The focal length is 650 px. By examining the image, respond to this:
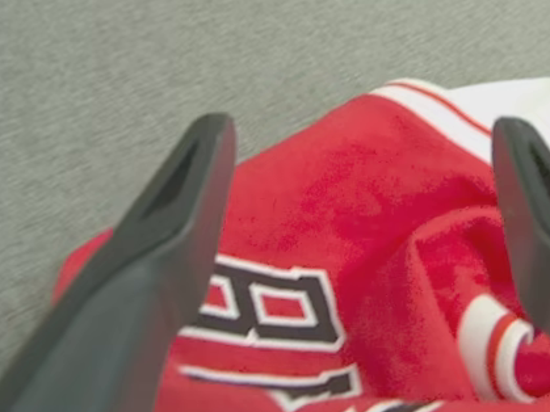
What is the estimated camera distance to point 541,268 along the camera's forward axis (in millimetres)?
82

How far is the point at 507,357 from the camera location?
170mm

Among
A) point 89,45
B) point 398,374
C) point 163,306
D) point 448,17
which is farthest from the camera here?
point 448,17

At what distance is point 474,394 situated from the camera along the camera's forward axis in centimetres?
17.2

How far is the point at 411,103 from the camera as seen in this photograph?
21.9 cm

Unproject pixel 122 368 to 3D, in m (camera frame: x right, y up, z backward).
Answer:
(-0.015, -0.016, -0.072)

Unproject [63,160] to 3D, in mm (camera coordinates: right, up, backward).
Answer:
(-70, 16, -222)

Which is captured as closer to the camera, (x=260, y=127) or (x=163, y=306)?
(x=163, y=306)

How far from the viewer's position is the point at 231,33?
26.8 cm

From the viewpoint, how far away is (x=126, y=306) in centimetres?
7.6

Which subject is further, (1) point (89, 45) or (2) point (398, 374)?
(1) point (89, 45)

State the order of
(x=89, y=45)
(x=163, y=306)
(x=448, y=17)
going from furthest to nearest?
(x=448, y=17)
(x=89, y=45)
(x=163, y=306)

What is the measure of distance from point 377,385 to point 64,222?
0.355 ft

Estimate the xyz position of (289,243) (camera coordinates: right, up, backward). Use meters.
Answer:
(0.005, -0.011, -0.200)

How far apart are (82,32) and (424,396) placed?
0.586 ft

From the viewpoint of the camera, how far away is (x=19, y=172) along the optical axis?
0.22 metres

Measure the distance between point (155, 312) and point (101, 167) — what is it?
154 mm

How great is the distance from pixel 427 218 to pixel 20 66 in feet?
0.50

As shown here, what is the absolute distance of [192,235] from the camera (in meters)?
0.09

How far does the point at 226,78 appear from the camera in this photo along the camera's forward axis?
25.7 cm

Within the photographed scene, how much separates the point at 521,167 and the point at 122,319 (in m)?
0.06

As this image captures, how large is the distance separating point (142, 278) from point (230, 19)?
21.2cm

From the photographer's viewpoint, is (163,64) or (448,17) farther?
(448,17)
